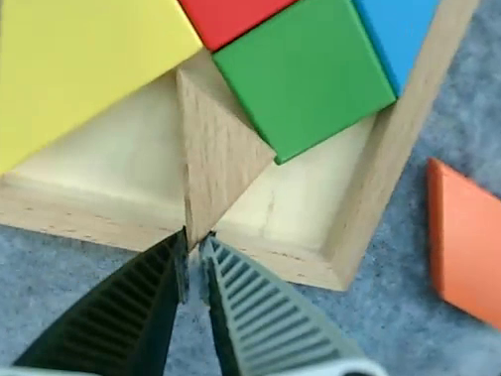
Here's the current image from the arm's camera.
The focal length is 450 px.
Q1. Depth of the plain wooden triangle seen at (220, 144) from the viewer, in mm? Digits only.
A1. 119

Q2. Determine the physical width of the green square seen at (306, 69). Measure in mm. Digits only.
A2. 35

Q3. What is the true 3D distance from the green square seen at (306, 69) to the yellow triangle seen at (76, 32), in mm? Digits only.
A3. 58

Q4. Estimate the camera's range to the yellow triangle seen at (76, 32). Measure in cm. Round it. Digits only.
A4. 11

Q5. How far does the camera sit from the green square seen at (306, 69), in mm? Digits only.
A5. 114

